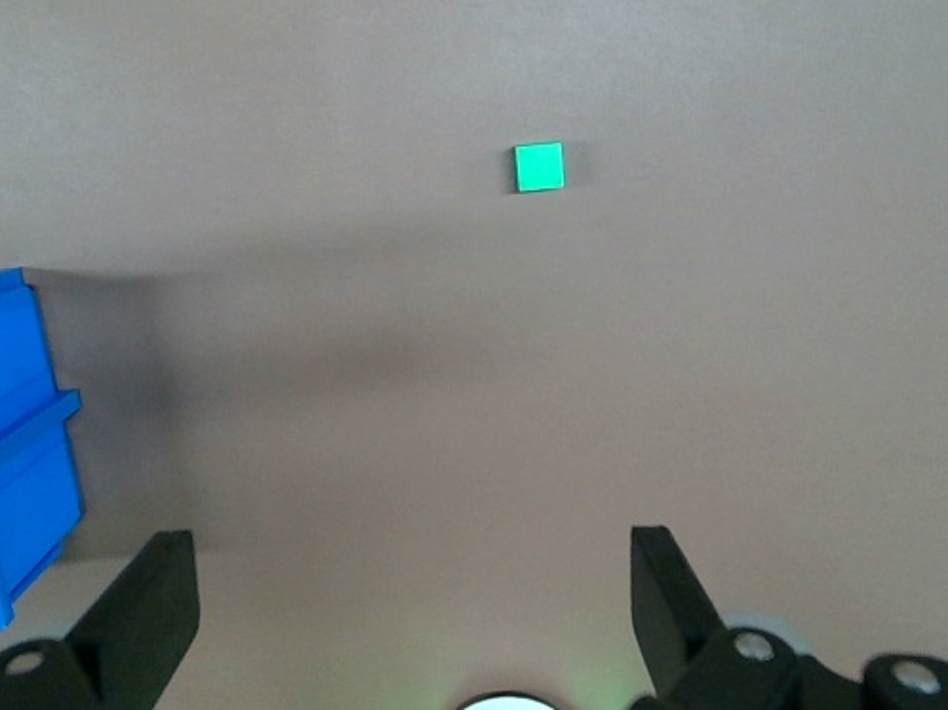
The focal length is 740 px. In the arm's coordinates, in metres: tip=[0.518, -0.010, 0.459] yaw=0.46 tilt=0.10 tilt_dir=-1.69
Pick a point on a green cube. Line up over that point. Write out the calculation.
Green cube: at (541, 162)
Going straight down, the gripper lands at: (474, 232)
Gap right in the image ~ 0.054 m
Gap up in the image ~ 0.059 m
Image right, in the arm's axes = (cos(yaw), sin(yaw)) = (cos(0.46), sin(0.46)) = (0.896, 0.444)
Image up, in the arm's axes = (-sin(yaw), cos(yaw)) = (-0.444, 0.896)
Move = gap right * image right + gap up * image up = 0.054 * (0.896, 0.444) + 0.059 * (-0.444, 0.896) = (0.022, 0.077) m
Goal = tip + move = (0.518, -0.010) + (0.022, 0.077) = (0.540, 0.067) m
Length of the move = sqrt(0.022**2 + 0.077**2) = 0.080 m
Lined up already (within 0.02 m)? 0.080 >= 0.02, so no
